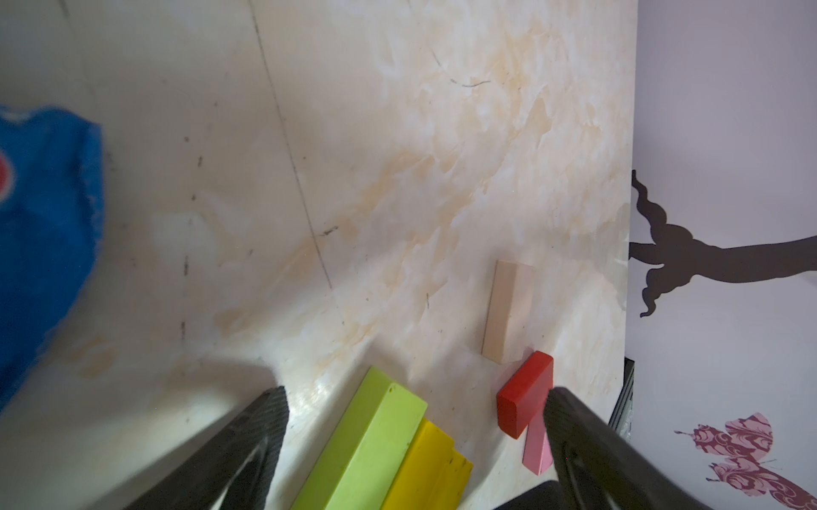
(1) how much do we translate the arm in the plane normal to the approach direction to target the green block seen at 371,446
Solution: About 16 millimeters left and 27 millimeters down.
(2) would 200 millimeters of forward travel leave the gripper short of the red block seen at 526,399
(yes/no)
Solution: No
(3) sideways offset the red block seen at 526,399 vs gripper
Solution: Should be 80 millimeters right.
